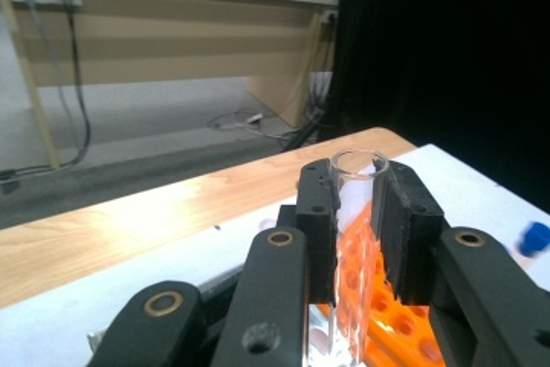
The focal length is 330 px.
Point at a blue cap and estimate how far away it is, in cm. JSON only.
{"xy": [540, 236], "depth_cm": 20.0}
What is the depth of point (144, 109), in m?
1.824
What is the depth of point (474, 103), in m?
1.097
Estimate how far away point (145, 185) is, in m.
1.359
